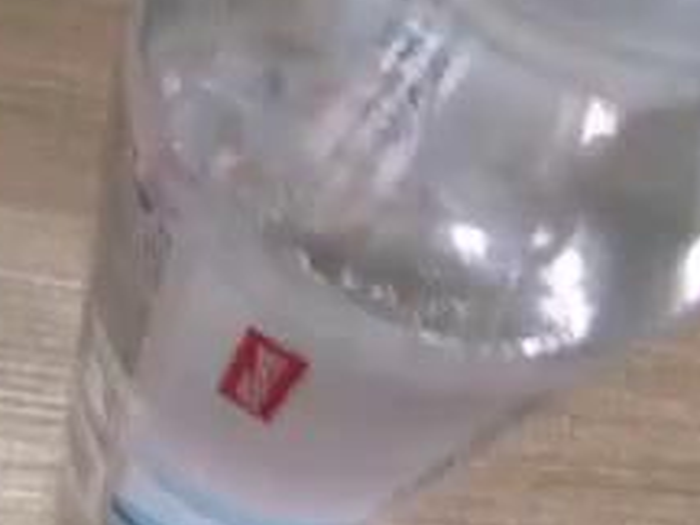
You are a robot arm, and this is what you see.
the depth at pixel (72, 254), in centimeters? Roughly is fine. ~22 centimeters.
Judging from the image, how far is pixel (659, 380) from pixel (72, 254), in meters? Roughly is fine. ~0.14 meters.
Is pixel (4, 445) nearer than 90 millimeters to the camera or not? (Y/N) N.
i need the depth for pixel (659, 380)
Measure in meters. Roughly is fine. ~0.25 meters.
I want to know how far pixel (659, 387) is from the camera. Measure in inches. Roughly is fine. ~10 inches.
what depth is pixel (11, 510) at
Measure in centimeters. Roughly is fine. ~20 centimeters.
